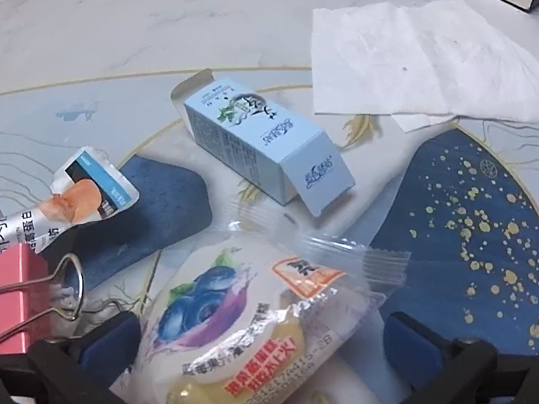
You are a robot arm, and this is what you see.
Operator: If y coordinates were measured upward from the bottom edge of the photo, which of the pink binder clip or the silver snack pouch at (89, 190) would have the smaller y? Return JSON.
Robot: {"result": "the pink binder clip"}
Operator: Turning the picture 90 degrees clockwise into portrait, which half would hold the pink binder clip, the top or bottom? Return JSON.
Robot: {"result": "top"}
